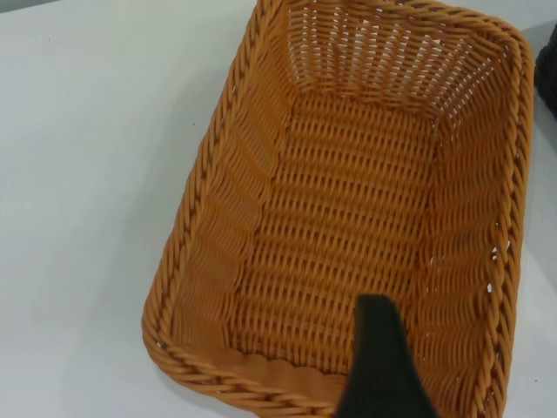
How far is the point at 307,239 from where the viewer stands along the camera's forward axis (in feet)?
1.468

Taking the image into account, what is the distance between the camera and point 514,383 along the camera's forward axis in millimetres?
430

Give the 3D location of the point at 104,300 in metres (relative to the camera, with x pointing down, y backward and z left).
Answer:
(0.068, -0.434, 0.145)

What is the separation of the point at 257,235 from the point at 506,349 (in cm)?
21.4

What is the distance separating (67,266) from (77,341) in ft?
0.205

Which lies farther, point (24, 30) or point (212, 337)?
point (24, 30)

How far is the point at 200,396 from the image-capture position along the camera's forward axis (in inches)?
16.22

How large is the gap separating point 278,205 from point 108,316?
0.542 ft

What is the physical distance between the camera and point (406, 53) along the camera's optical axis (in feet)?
1.504

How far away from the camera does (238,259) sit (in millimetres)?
431

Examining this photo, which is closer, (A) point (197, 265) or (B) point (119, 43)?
(A) point (197, 265)

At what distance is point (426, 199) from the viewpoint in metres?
0.465

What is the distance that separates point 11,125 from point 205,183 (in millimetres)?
234

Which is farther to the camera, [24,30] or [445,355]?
[24,30]

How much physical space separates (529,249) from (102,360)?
370 mm

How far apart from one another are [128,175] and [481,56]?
31.4cm

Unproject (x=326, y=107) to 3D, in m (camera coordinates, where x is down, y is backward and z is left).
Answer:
(-0.101, -0.498, -0.039)

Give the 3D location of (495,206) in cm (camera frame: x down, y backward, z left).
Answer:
(-0.6, -36.3, -14.3)

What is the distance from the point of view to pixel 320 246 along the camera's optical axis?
0.445 m

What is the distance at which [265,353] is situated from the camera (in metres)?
0.411

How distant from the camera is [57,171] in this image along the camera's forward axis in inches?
18.63
